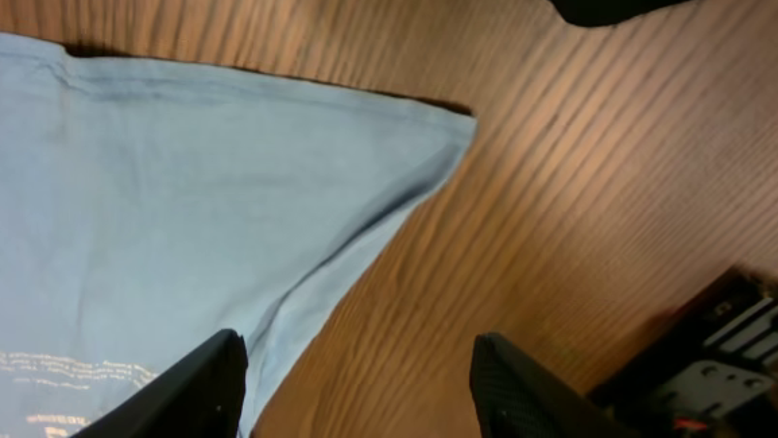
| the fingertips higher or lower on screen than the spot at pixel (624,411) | Higher |
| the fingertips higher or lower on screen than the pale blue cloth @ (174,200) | Lower |
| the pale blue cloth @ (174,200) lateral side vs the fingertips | Left |
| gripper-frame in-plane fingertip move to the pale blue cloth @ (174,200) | 10.0 cm left / 3.0 cm down |
